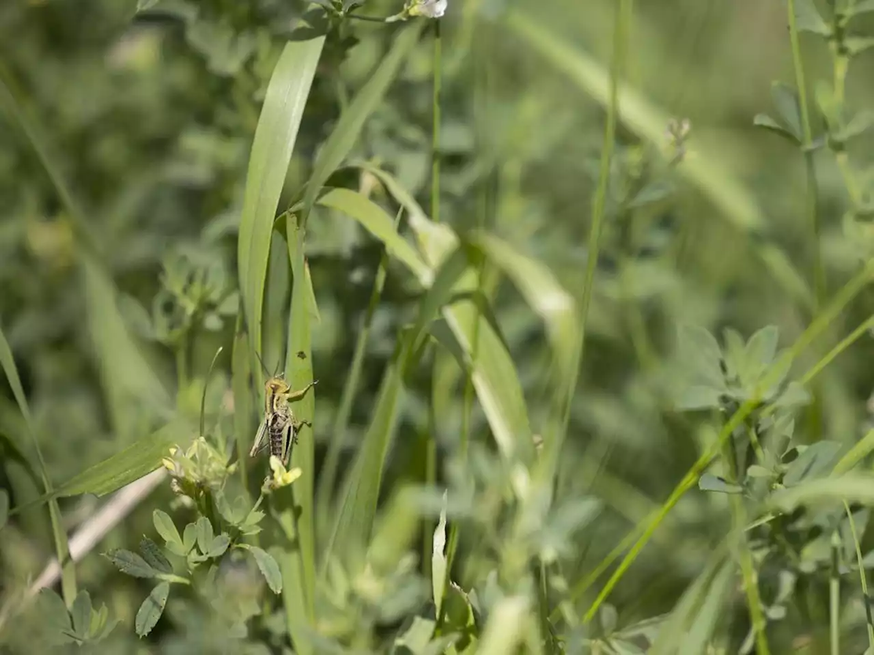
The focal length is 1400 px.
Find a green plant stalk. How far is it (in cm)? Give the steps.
Location: (435, 219)
Endpoints: (427, 573), (435, 22)
Span in the image = sqrt((435 - 427)^2 + (573 - 22)^2) = 551 px
Actual span: about 13.9 cm
Distance = focal length * actual span / span in the image = 1400 * 13.9 / 551 = 35.3 cm
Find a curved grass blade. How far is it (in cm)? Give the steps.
Location: (300, 413)
Endpoints: (293, 214), (311, 616)
Span in the image = sqrt((311 - 293)^2 + (616 - 214)^2) = 402 px
Actual span: about 9.2 cm
Distance = focal length * actual span / span in the image = 1400 * 9.2 / 402 = 32.0 cm
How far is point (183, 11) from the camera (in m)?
0.372
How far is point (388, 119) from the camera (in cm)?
39.5
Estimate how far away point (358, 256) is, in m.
0.390
